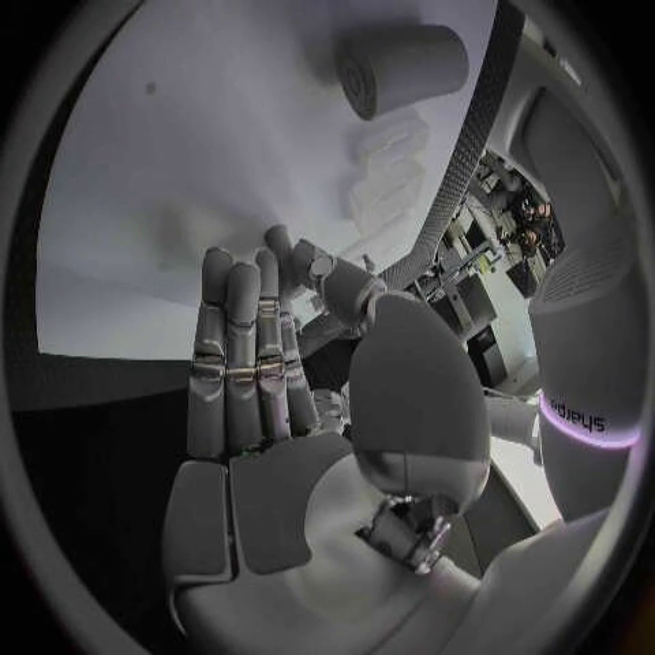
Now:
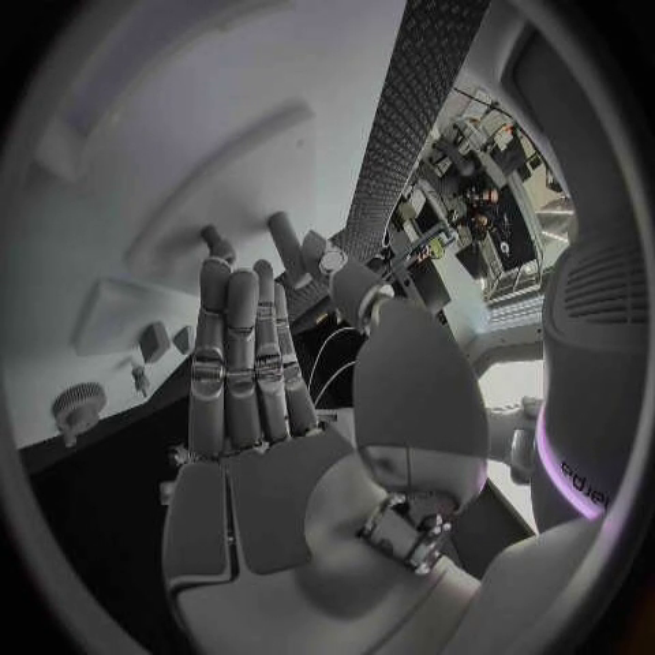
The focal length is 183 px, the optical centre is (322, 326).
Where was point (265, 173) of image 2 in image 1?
[387, 212]
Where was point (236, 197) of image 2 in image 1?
[373, 222]
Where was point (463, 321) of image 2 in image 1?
[511, 339]
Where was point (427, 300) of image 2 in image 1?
[474, 315]
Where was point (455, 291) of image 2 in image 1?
[504, 311]
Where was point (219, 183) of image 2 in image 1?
[371, 214]
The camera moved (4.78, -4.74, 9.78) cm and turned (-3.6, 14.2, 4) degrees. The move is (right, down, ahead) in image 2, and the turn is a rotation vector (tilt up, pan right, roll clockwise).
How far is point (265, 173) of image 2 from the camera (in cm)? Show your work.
Same point in image 1: (387, 212)
Lens distortion: too large to triangulate
Depth ≈ 8.2 cm
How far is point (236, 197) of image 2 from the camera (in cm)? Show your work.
Same point in image 1: (373, 222)
Lens distortion: too large to triangulate
Depth ≈ 8.1 cm
